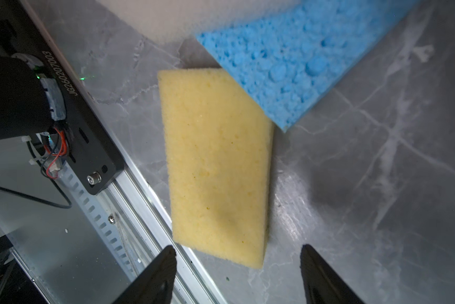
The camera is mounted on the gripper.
### If the pale yellow sponge located at x=218, y=126 were put where the blue sponge located at x=286, y=55 is and the blue sponge located at x=286, y=55 where the pale yellow sponge located at x=218, y=126 is, would the blue sponge located at x=286, y=55 be moving away from the camera?
yes

### To crop the whitish sponge located at x=165, y=20 out of the photo while keeping the pale yellow sponge located at x=218, y=126, which edge should you trim from: top or bottom?
top

### If we keep only the pixel columns to the right of the whitish sponge located at x=165, y=20's center, is the blue sponge located at x=286, y=55's center kept?
yes

### If the image were rotated 90 degrees clockwise, would the whitish sponge located at x=165, y=20 be above or below the blue sponge located at x=286, y=55?
above

